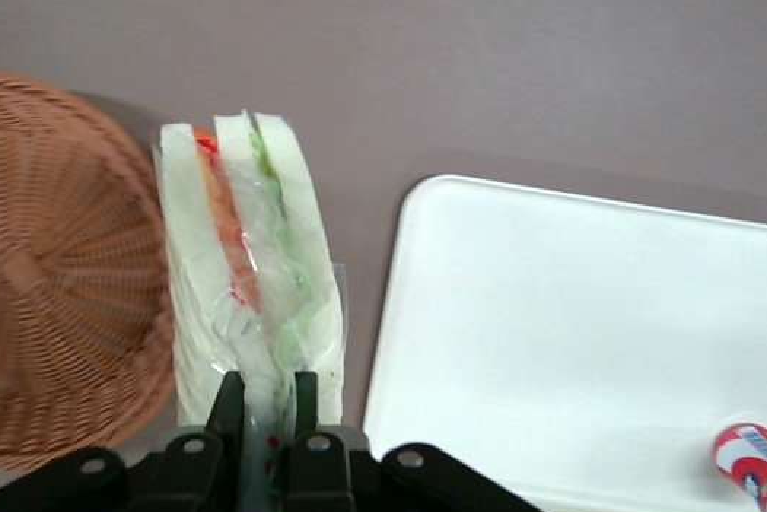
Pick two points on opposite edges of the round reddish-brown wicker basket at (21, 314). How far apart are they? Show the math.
Actual size ~ 28.7 cm
Edge pixels: (19, 76), (19, 468)
Size in the image = 468 - 76 = 392 px
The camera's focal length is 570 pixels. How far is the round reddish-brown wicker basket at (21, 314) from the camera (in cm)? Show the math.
Distance from the camera = focal length * actual size / size in the image = 570 * 28.7 / 392 = 41.7 cm
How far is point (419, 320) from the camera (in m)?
0.443
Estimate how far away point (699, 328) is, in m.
0.437
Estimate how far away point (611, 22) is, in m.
0.402
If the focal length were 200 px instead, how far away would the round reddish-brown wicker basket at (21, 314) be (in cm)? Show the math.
Distance from the camera = focal length * actual size / size in the image = 200 * 28.7 / 392 = 14.6 cm
